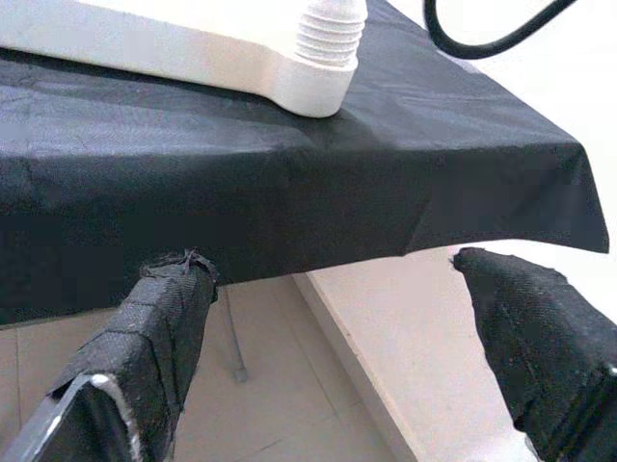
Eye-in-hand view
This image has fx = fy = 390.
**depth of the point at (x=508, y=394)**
That's 3.2 inches.

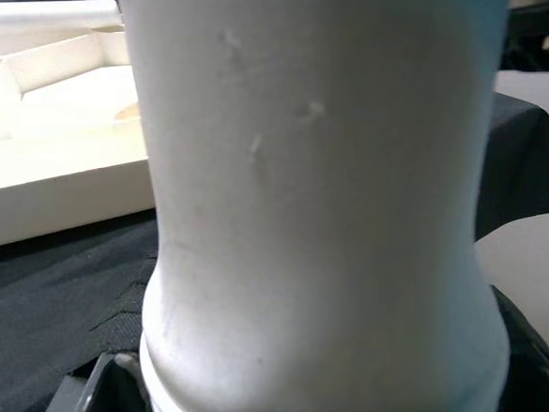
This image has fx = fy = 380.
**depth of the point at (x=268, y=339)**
That's 2.1 inches.

